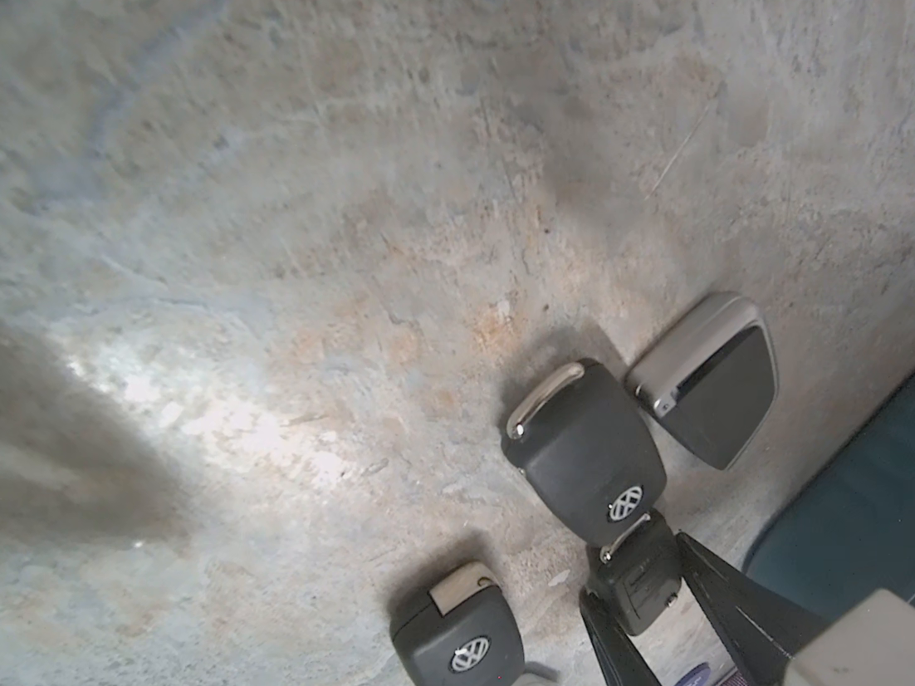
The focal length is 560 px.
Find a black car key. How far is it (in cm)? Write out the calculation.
Pixel: (578, 443)
Edge pixels: (538, 494), (639, 411)
Size in pixels = √((639 - 538)² + (494 - 411)²) = 131 px
Actual size ≈ 3.2 cm
Distance = focal length × actual size / size in pixels = 560 × 3.2 / 131 = 13.7 cm
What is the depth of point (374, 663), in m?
0.16
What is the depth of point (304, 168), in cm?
8.3
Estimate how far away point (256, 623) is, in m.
0.13
